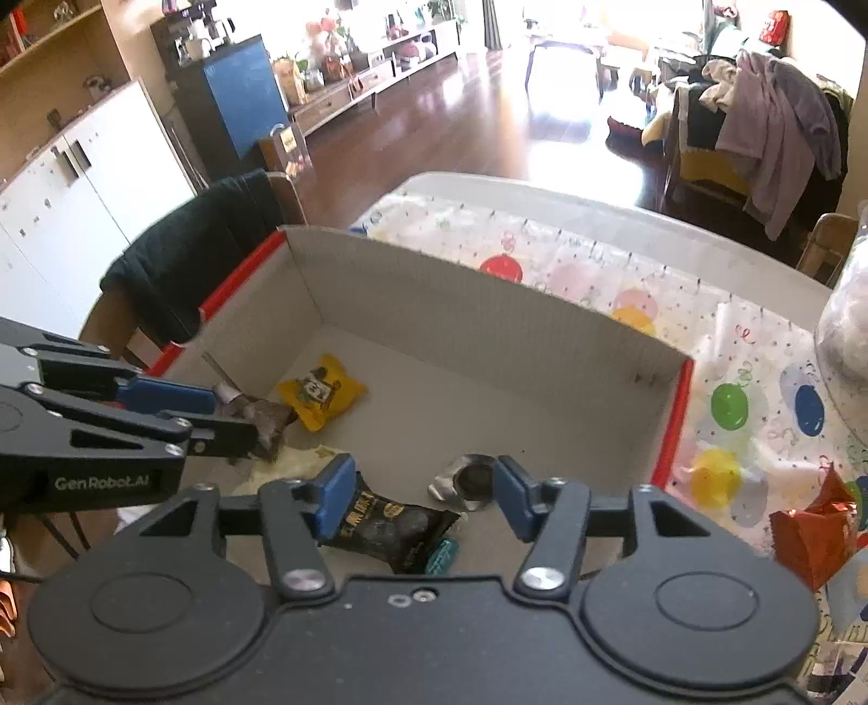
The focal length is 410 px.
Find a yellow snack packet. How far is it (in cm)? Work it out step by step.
Pixel: (320, 391)
Edge pixels: (295, 411), (346, 370)
Apparent size = √((346 − 295)² + (411 − 370)²) = 65 px
Physical size ≈ 4.9 cm
Depth = focal length × physical size / apparent size = 410 × 4.9 / 65 = 30.9 cm
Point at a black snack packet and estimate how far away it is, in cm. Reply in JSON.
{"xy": [391, 529], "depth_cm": 21.8}
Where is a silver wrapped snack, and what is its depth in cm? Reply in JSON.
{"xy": [470, 480], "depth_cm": 25.5}
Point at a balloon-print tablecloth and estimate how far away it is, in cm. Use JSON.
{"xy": [733, 407], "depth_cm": 25.2}
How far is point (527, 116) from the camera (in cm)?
223.9
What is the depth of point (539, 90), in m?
2.541
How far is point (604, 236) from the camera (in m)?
0.373
